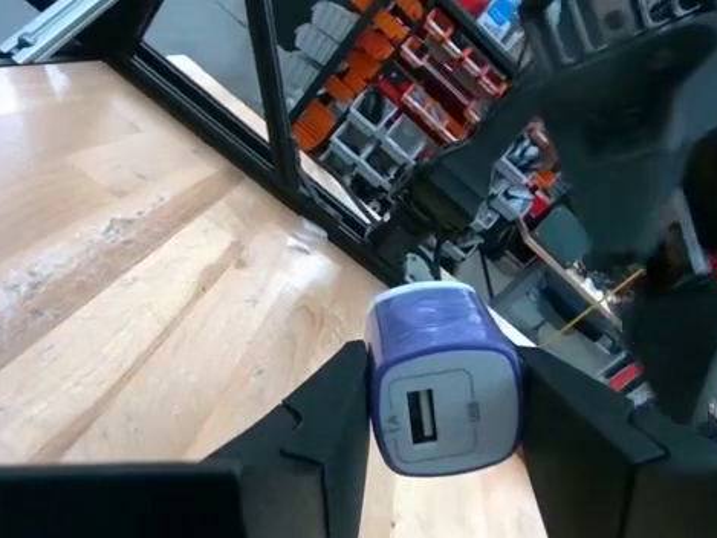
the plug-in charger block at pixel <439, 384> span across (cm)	2.7
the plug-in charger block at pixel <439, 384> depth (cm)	8.7
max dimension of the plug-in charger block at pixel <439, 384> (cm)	4.1
